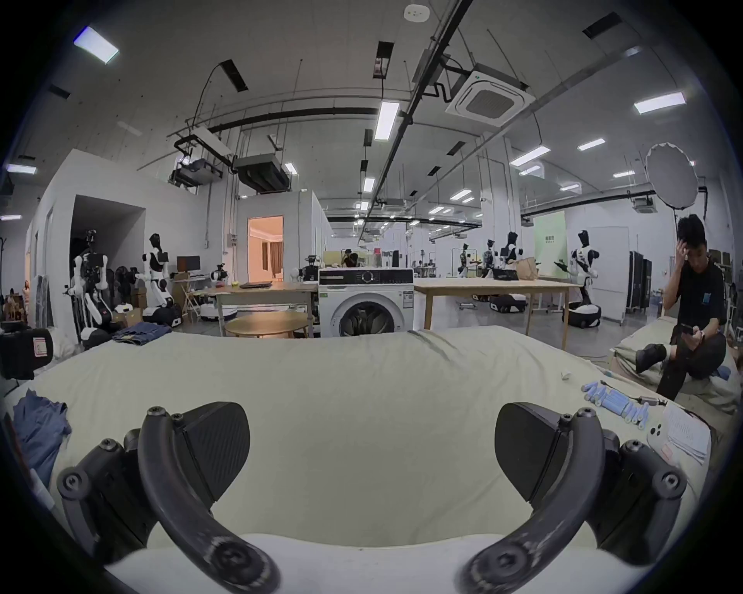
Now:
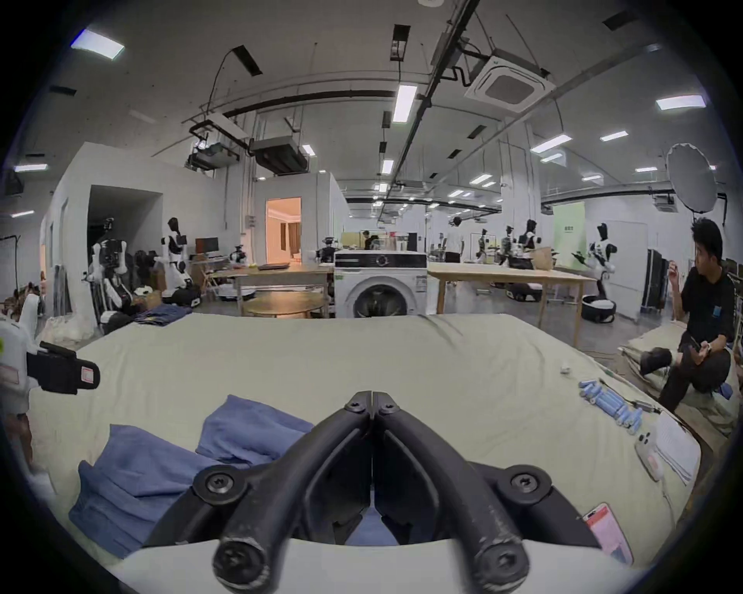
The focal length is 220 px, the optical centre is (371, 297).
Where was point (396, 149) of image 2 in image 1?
[377, 167]
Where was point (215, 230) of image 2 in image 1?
[197, 248]
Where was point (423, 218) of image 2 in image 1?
[404, 235]
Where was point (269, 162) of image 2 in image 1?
[251, 180]
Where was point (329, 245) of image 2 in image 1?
[311, 263]
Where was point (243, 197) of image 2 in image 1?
[225, 215]
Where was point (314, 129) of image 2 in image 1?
[297, 147]
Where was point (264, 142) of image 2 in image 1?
[247, 160]
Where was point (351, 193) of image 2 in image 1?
[333, 212]
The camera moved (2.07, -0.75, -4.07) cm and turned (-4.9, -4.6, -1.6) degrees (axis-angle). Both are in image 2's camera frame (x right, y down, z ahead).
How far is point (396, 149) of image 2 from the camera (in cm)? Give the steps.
Same point in image 1: (377, 167)
Lens distortion: too large to triangulate
Depth: about 749.7 cm
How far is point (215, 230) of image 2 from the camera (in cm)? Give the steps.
Same point in image 1: (197, 248)
Lens distortion: too large to triangulate
Depth: about 483.3 cm
